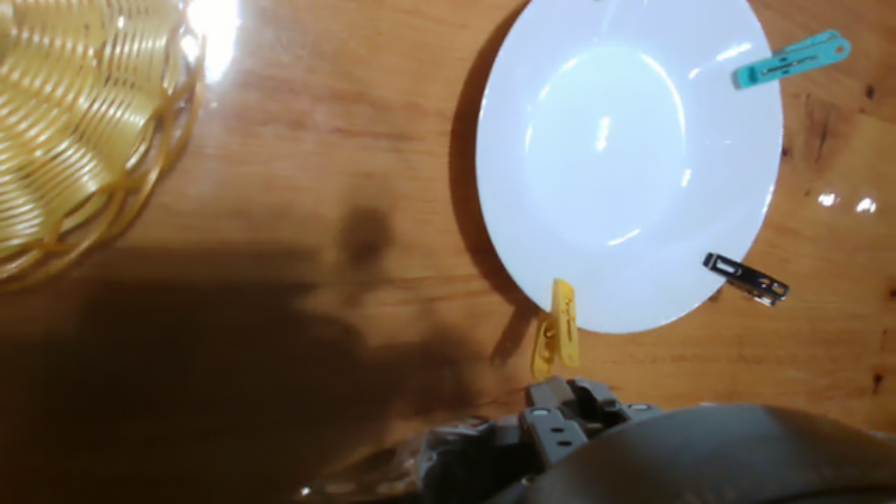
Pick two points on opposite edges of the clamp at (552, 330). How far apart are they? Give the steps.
True span ≈ 2.1 cm
Edge pixels: (536, 330), (577, 330)
Apparent span = 577 − 536 = 41 px
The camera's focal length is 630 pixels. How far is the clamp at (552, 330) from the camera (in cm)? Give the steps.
Depth = focal length × true span / apparent span = 630 × 2.1 / 41 = 32.3 cm
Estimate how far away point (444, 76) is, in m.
0.327
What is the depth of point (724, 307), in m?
0.438
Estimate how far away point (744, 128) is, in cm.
38.0
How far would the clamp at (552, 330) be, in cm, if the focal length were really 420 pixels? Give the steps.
Depth = focal length × true span / apparent span = 420 × 2.1 / 41 = 21.5 cm
